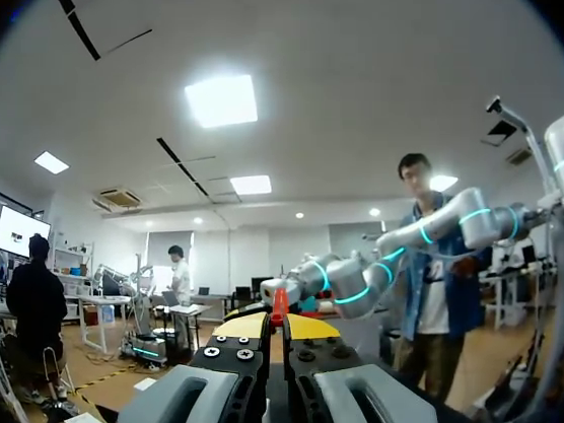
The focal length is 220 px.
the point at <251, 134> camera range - 2.3 meters
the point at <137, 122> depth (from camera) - 1.7 meters
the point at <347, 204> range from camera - 4.3 meters
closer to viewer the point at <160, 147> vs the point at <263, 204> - The point at <160, 147>
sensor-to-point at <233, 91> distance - 1.6 meters
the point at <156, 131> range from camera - 2.0 meters
